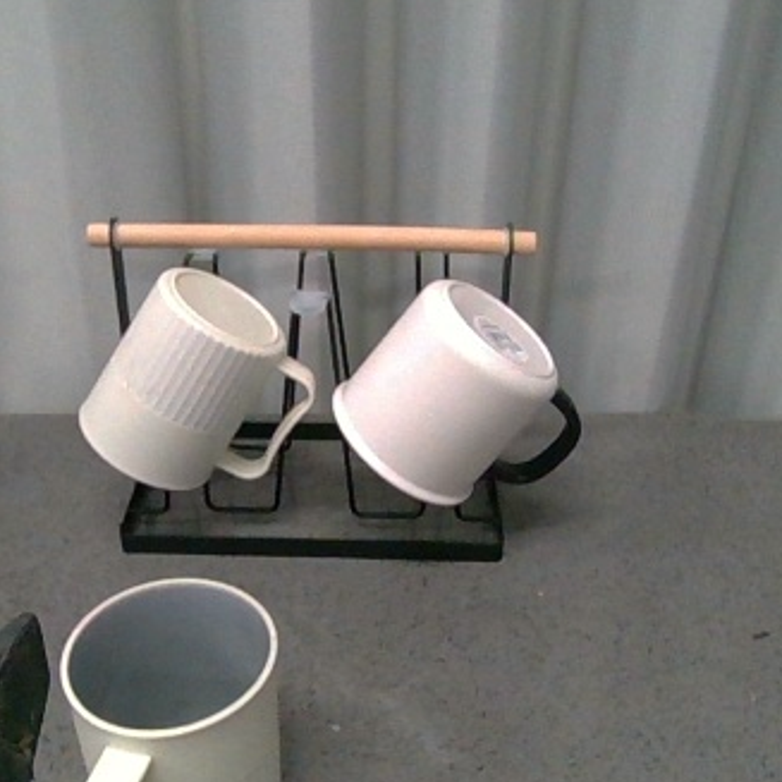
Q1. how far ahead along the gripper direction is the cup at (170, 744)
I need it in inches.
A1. approximately 6.0in

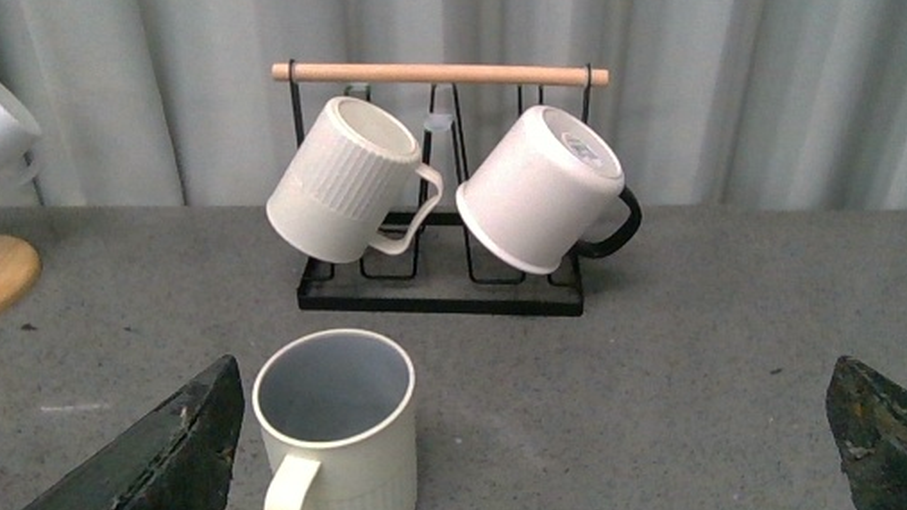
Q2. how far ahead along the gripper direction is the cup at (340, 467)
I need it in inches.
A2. approximately 6.1in

